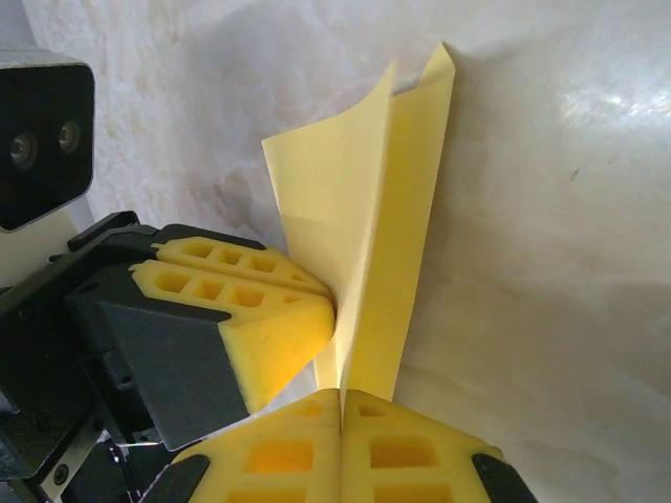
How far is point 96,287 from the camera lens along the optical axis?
0.122 meters

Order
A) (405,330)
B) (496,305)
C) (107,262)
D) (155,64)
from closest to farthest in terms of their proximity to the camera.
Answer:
(496,305)
(405,330)
(107,262)
(155,64)

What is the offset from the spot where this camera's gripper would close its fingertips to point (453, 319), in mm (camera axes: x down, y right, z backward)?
(-20, 29, -9)

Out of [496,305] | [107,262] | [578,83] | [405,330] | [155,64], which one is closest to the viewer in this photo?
[578,83]

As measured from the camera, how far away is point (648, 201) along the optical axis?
0.063 metres

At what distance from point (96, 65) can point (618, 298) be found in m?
0.361

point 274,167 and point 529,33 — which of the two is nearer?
point 529,33

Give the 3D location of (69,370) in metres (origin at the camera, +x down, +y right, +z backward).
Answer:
(0.035, -0.080, -0.123)

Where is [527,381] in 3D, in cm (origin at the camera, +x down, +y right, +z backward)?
(2.8, 4.2, -9.0)

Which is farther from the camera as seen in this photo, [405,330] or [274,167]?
[274,167]

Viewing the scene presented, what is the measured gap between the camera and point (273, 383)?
12.6 cm

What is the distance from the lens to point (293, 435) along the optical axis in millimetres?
71

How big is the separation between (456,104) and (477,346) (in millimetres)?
56

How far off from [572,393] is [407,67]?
0.077m

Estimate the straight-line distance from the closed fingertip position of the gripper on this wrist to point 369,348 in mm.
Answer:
32

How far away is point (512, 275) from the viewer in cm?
8.5

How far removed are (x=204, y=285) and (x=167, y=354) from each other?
2.3cm

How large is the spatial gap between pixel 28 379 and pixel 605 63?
0.145 metres

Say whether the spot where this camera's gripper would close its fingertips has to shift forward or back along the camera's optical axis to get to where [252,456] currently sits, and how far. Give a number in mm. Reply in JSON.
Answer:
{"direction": "back", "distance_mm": 25}

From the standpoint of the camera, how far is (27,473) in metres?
0.111

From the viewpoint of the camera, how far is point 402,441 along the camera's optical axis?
0.071m

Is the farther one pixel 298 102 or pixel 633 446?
pixel 298 102

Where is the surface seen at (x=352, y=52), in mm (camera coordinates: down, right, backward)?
(-50, 4, -101)

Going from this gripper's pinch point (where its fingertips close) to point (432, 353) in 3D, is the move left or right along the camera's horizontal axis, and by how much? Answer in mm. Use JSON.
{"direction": "right", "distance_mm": 26}

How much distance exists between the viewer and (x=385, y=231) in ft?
0.344

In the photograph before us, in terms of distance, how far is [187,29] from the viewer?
0.168 metres

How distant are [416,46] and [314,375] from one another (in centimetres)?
13.1
